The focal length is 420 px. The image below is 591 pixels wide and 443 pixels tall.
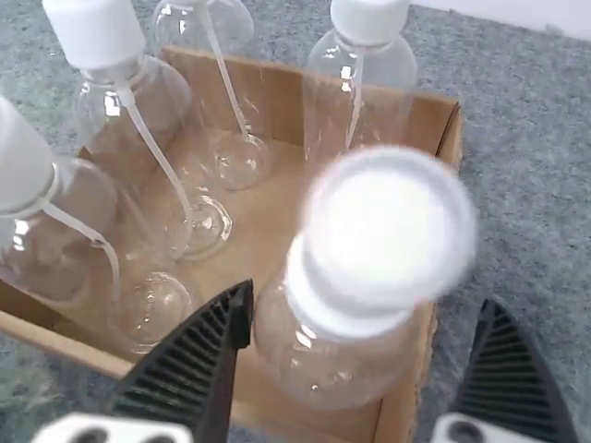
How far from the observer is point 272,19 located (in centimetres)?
30.4

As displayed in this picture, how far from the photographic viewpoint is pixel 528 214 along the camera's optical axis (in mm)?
207

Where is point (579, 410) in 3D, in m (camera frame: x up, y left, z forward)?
(-0.076, -0.115, 0.165)

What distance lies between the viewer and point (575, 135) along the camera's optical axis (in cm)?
22.7

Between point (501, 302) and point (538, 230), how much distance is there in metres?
0.043

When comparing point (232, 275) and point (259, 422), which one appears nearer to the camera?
point (259, 422)

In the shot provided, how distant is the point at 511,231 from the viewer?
0.204 metres

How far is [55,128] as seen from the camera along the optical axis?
0.867 feet

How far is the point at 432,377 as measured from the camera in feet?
0.573

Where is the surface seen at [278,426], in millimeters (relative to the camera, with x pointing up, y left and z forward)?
(-60, 4, 122)

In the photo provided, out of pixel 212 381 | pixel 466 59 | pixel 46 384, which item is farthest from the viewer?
pixel 466 59

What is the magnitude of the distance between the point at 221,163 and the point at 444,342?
0.474 ft

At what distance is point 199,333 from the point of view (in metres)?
0.102

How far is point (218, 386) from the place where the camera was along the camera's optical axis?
0.092 m

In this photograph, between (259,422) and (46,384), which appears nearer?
(259,422)

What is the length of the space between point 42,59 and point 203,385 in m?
0.301

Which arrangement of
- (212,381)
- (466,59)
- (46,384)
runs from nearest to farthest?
(212,381) < (46,384) < (466,59)

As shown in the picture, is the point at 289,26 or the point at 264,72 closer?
the point at 264,72

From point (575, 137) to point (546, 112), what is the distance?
2.2 cm

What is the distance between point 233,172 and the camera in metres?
0.229

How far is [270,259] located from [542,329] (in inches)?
4.90

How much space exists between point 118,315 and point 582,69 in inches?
11.56

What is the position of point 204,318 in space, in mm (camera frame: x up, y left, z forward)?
(-25, 22, 108)
